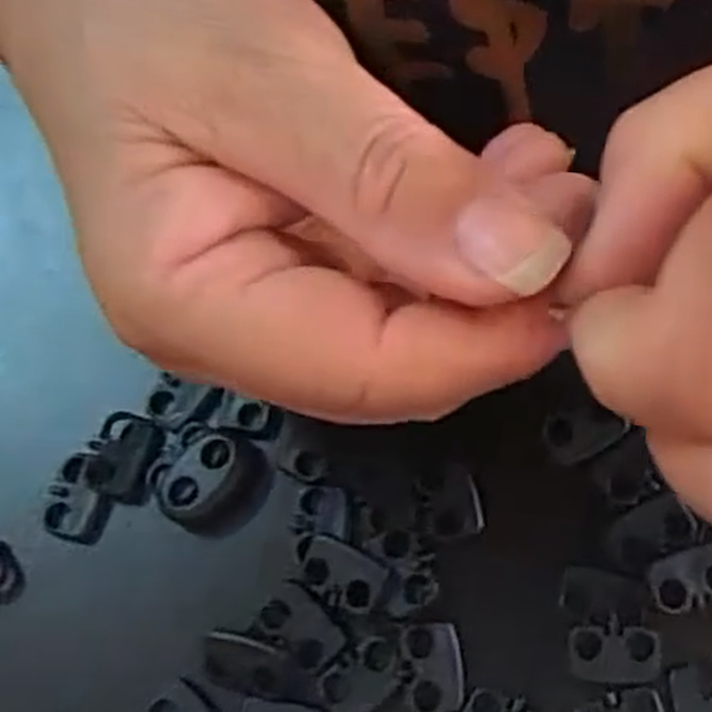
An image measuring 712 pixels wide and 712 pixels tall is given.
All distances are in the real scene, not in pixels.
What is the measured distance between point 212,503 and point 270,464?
14 mm

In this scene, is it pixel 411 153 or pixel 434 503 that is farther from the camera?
pixel 434 503

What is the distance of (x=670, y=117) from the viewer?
127 millimetres

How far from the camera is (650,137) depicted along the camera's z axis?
128 millimetres

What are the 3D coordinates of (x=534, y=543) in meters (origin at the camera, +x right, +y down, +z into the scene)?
(0.037, 0.039, 0.186)

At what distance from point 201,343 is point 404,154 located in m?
0.044

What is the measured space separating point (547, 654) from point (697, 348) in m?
0.097

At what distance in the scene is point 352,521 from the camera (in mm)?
192

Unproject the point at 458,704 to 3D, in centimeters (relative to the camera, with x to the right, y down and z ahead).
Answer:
(2.0, 6.8, 17.8)

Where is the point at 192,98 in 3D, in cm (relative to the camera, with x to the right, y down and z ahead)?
(-2.5, -4.0, 14.9)

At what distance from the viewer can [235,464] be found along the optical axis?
0.200 metres

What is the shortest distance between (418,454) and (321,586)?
0.109ft

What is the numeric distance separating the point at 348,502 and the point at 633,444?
6.1cm

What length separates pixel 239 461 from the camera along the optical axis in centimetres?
20.0

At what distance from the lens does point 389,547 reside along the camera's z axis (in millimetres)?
186

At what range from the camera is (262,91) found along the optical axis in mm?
147

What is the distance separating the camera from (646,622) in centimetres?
17.3

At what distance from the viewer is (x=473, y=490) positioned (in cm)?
19.1

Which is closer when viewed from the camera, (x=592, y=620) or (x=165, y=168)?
(x=165, y=168)

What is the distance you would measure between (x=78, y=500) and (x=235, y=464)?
0.036 meters
